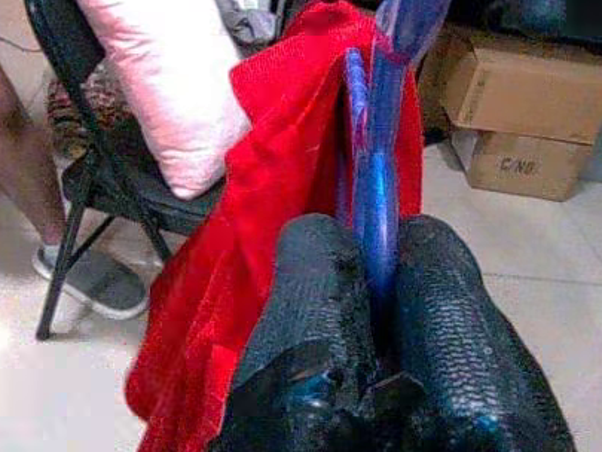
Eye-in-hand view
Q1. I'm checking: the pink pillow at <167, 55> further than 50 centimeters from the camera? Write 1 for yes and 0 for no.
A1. 1

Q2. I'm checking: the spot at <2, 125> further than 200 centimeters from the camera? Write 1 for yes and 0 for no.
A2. 0

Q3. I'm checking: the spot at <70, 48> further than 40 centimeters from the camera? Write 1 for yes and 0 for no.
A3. 1

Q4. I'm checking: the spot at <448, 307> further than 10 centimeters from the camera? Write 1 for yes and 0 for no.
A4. 0

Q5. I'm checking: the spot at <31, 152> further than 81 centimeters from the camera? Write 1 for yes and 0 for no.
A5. 1

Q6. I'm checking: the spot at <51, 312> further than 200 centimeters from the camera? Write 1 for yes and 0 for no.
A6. 0

